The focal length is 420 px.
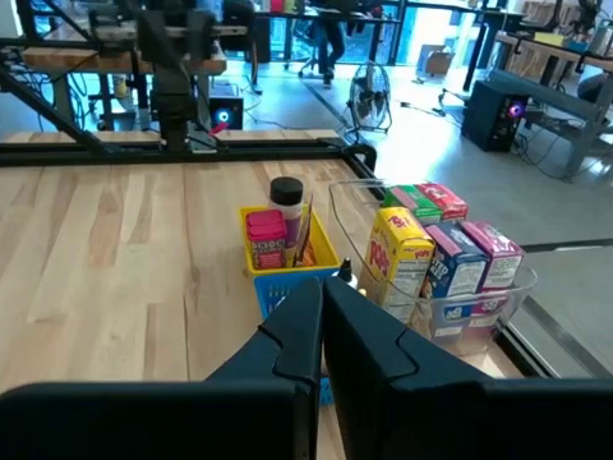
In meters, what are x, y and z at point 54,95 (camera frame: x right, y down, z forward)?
(-0.931, -0.497, 1.491)

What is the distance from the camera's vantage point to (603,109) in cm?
272.5

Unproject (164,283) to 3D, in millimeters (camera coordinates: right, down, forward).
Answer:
(-185, 69, 532)

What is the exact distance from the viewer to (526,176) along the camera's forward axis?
10.058 ft

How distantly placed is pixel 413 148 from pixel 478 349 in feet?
9.87

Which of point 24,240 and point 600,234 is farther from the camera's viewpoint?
point 600,234

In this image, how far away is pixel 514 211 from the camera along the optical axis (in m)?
2.58

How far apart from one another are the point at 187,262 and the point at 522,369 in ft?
1.42

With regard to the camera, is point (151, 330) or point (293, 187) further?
point (293, 187)

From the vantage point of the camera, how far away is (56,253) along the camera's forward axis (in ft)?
1.83

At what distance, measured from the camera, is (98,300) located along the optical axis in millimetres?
492

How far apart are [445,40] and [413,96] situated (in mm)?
1141

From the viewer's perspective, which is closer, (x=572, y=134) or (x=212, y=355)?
(x=212, y=355)

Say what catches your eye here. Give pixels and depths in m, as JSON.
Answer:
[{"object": "pink pack", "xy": [264, 239], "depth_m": 0.504}, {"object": "dark-capped bottle", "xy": [286, 202], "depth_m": 0.541}]

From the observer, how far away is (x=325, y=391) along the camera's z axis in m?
0.39

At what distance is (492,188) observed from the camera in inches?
111.69

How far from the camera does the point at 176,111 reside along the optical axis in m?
0.79

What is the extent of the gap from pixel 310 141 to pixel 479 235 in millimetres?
569
